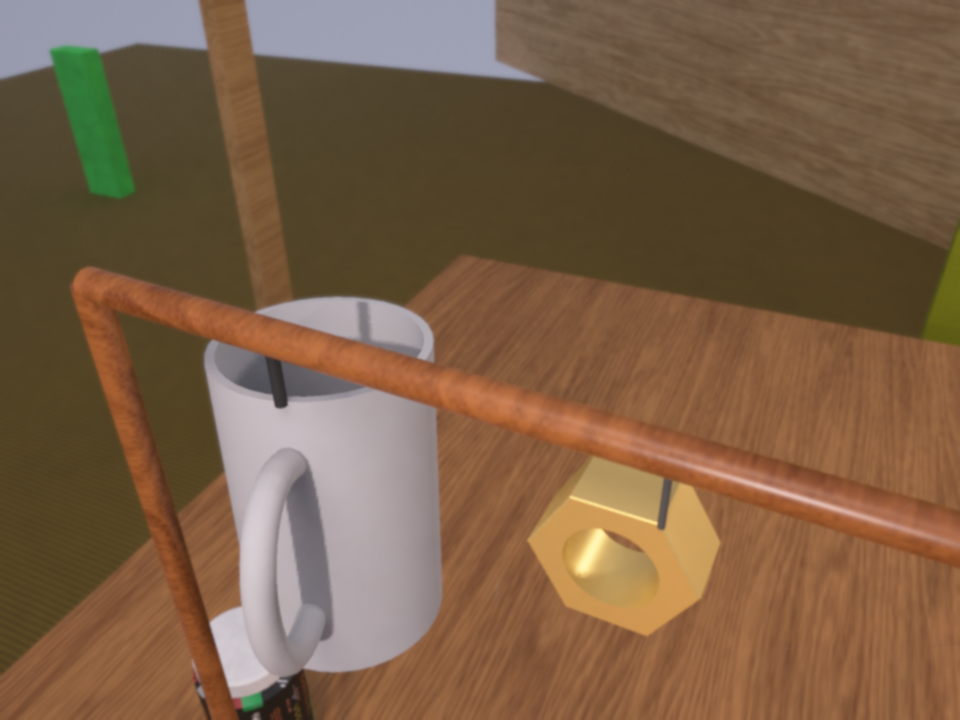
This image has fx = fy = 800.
1. How much distance separates the camera from the nut near (617, 569) (inches)? Roughly is fine. Number only.
8
2. Where along the depth axis is the surface at (437, 567), counting from the camera (inches)? Roughly is fine. Number only.
12
3. I'd like the distance from the camera to the mug near (337, 497). Answer in inches. Roughly is fine. Number only.
10
4. Depth of the surface at (185, 258) from the viewer (inches)? Roughly is fine. Number only.
106
